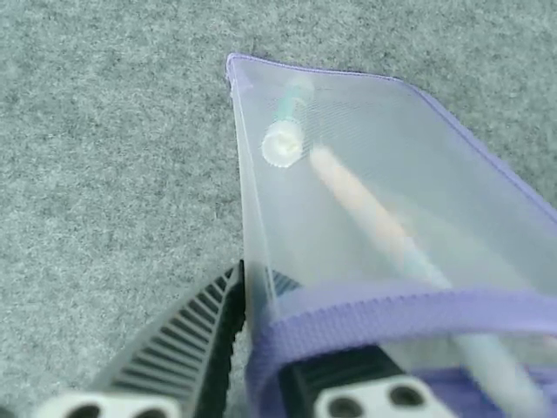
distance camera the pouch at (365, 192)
24.7 cm from the camera.

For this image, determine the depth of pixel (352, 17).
26.8 cm, roughly.

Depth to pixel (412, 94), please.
Roughly 27.1 cm from the viewpoint.

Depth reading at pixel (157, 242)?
25.2 cm or so.

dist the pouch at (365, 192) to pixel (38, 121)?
About 21.0 cm apart.

